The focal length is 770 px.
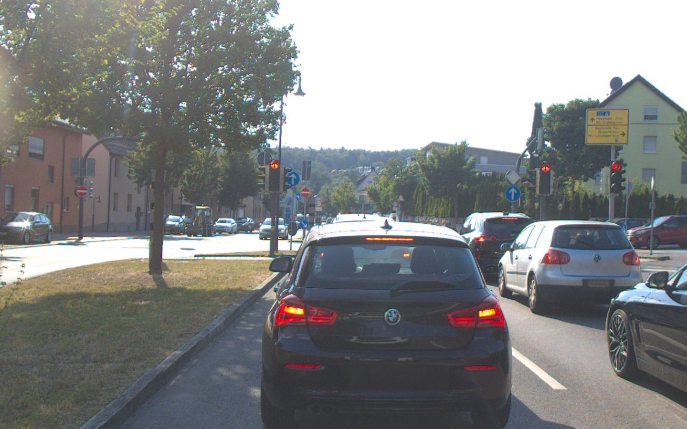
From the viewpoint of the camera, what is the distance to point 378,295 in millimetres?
4892

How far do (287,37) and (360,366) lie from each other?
12842mm

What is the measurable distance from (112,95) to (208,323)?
7.77m

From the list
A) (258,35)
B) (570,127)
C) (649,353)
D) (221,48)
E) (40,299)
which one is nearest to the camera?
(649,353)

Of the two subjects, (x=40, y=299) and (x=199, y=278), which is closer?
(x=40, y=299)

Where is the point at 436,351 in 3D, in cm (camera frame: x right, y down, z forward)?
(59, 83, 487)

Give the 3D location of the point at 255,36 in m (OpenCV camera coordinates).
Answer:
(-2.05, -3.96, 17.98)

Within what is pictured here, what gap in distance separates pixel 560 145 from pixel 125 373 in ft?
162

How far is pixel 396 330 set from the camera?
4.87 metres

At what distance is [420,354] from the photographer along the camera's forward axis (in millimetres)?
4803

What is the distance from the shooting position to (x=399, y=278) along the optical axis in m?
5.35

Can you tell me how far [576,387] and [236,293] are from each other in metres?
7.67

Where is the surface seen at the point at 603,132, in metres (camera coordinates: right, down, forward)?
(9.51, -2.85, 27.98)

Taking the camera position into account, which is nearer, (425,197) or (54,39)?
(54,39)

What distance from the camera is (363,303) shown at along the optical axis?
4.81 metres

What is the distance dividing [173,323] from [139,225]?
202ft

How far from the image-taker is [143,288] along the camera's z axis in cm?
1435

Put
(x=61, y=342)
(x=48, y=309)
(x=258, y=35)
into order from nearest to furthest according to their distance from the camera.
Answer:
(x=61, y=342)
(x=48, y=309)
(x=258, y=35)

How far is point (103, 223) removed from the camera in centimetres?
6111

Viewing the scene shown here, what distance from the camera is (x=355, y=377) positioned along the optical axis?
4855mm

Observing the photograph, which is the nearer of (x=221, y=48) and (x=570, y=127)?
(x=221, y=48)

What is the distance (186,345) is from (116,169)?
57.7 metres

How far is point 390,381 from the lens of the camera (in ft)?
15.2
